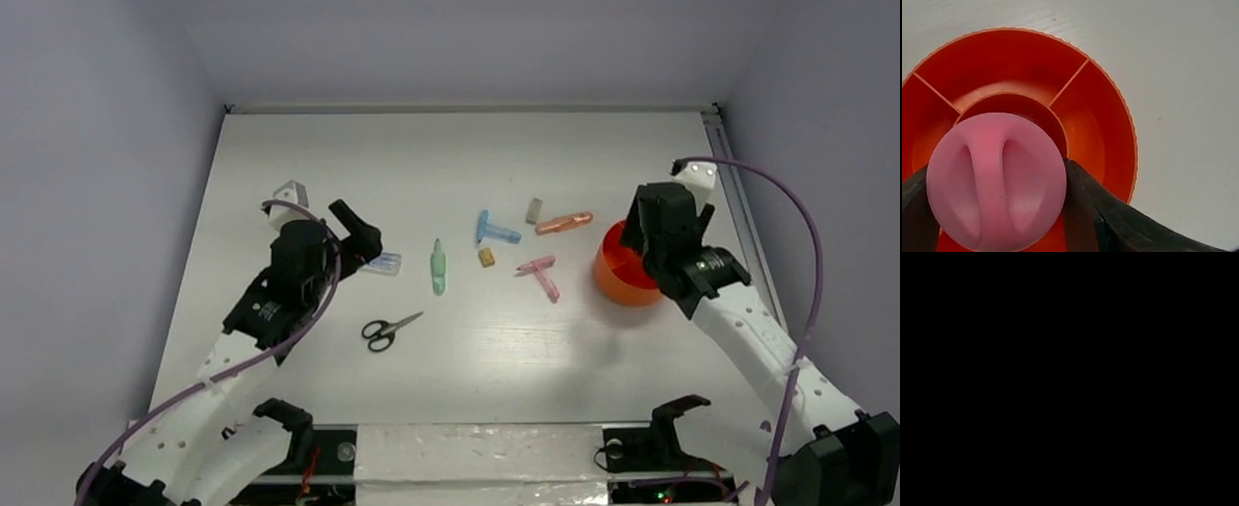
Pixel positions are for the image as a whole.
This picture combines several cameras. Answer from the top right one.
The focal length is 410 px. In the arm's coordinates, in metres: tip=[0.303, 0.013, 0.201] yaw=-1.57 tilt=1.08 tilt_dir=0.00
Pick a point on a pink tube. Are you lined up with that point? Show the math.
Pink tube: pixel (998, 168)
Spot straight below the gripper: (1001, 172)
Offset right in the image ≈ 0.000 m
Offset up in the image ≈ -0.002 m
Image right, in the arm's axes = (cos(yaw), sin(yaw)) = (cos(-1.57), sin(-1.57)) = (0.001, -1.000)
Image up, in the arm's axes = (-sin(yaw), cos(yaw)) = (1.000, 0.001)
Move = offset right × image right + offset up × image up = 0.000 × (0.001, -1.000) + (-0.002) × (1.000, 0.001) = (-0.002, 0.000) m
Goal = tip + move = (0.303, 0.013) + (-0.002, 0.000) = (0.301, 0.013) m
Length of the move = √((-0.002)² + 0.000²) = 0.002 m
Lined up (within 0.02 m)? 0.002 < 0.02, so yes
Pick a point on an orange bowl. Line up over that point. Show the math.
Orange bowl: pixel (1109, 130)
Spot straight below the gripper: (1001, 172)
Offset right in the image ≈ 0.063 m
Offset up in the image ≈ 0.033 m
Image right, in the arm's axes = (cos(yaw), sin(yaw)) = (cos(-1.57), sin(-1.57)) = (0.001, -1.000)
Image up, in the arm's axes = (-sin(yaw), cos(yaw)) = (1.000, 0.001)
Move = offset right × image right + offset up × image up = 0.063 × (0.001, -1.000) + 0.033 × (1.000, 0.001) = (0.033, -0.063) m
Goal = tip + move = (0.303, 0.013) + (0.033, -0.063) = (0.336, -0.050) m
Length of the move = √(0.033² + (-0.063)²) = 0.071 m
Lined up already (within 0.02 m)? 0.071 ≥ 0.02, so no
